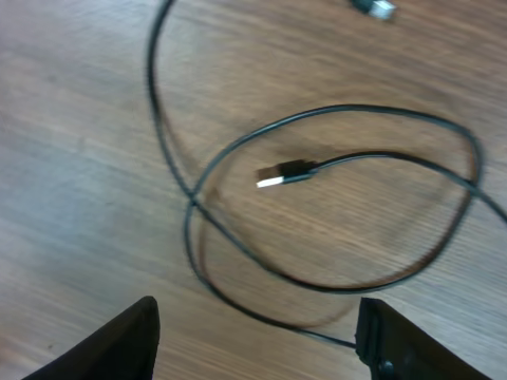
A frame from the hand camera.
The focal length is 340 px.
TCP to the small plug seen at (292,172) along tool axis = 12 centimetres.
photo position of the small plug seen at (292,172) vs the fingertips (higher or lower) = Higher.
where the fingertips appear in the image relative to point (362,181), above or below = Below.
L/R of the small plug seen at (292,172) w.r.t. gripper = Right.
